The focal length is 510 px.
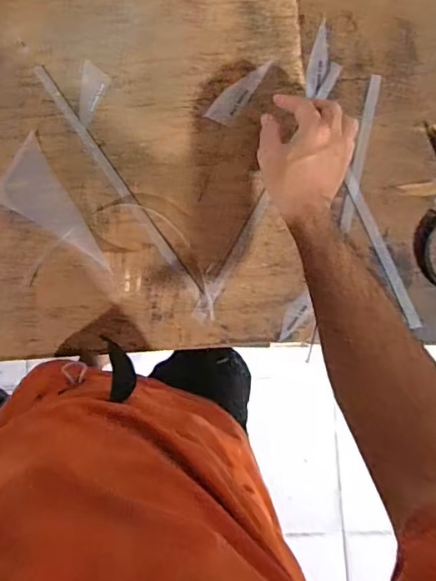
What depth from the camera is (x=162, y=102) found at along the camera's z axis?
58.8 centimetres

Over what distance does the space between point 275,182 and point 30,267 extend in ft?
1.018

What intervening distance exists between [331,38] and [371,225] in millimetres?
227

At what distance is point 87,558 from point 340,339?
26.0 cm

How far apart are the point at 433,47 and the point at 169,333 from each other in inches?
17.85

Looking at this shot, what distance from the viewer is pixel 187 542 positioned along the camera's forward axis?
31.8 centimetres

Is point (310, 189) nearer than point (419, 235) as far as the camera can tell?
Yes

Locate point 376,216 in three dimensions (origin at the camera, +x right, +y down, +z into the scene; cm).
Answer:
(18.0, -9.4, 63.3)

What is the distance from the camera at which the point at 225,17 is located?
0.576 meters

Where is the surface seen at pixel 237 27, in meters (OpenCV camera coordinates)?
(0.024, -0.318, 0.580)

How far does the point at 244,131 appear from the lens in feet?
1.986

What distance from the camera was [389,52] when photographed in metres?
0.600

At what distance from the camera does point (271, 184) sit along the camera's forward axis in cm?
51.3

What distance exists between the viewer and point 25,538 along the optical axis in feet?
1.069

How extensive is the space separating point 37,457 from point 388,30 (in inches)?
22.89

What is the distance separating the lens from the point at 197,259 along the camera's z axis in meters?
0.618

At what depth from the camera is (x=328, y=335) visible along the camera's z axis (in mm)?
481

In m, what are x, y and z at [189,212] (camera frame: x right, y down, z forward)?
(-0.036, -0.098, 0.612)

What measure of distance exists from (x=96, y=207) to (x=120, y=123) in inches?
4.22
